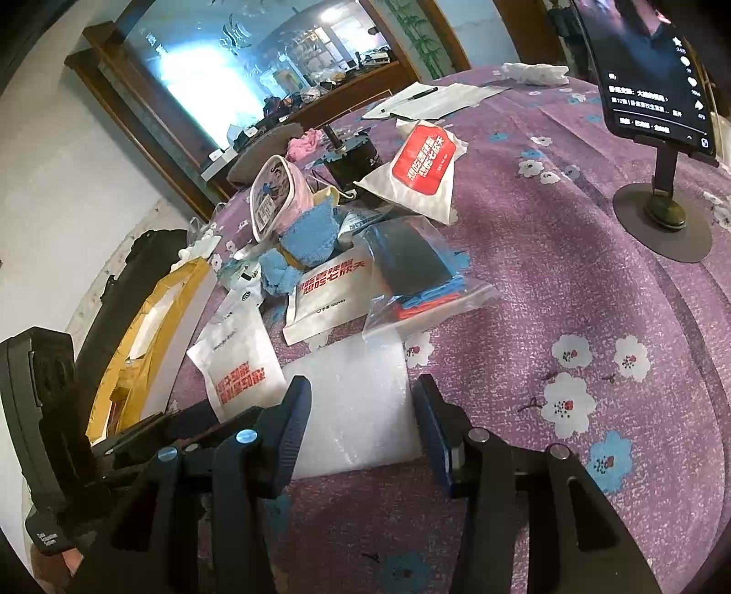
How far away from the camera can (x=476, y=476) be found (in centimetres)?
6.2

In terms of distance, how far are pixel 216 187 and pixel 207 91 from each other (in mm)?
734

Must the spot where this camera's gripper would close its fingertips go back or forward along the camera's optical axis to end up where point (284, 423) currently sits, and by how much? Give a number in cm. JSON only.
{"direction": "back", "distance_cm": 4.6}

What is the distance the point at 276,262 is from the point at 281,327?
49mm

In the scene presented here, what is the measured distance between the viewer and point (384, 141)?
368 mm

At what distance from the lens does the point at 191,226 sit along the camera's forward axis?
124.1 centimetres

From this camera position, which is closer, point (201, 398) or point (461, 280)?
point (461, 280)

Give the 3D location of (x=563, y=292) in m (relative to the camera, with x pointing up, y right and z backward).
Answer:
(0.008, 0.098, -0.112)

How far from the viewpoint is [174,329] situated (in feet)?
0.876

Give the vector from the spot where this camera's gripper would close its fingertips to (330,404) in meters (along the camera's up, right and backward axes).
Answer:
(-0.009, -0.017, -0.001)

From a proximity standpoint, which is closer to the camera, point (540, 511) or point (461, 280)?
point (540, 511)

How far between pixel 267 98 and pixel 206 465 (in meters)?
1.553

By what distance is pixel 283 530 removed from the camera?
0.326 ft

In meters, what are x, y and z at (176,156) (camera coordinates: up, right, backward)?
(0.932, -1.132, -1.250)

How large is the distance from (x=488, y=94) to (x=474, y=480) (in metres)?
0.523

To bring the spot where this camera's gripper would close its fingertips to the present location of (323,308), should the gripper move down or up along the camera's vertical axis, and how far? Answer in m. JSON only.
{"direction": "up", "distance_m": 0.037}

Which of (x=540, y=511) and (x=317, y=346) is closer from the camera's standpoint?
(x=540, y=511)

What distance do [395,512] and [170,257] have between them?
1.606m

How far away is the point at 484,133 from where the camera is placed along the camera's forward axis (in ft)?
0.812

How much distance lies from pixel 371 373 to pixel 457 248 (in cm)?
9.4

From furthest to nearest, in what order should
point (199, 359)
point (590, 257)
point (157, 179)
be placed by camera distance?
point (157, 179), point (199, 359), point (590, 257)

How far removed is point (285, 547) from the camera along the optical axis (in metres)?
0.092

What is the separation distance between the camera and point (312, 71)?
3.137 ft

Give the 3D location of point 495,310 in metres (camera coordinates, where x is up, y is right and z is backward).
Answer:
(-0.001, 0.065, -0.127)

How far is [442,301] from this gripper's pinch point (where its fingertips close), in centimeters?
5.5

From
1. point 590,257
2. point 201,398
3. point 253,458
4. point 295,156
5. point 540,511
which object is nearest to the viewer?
point 540,511

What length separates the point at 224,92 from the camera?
1270 mm
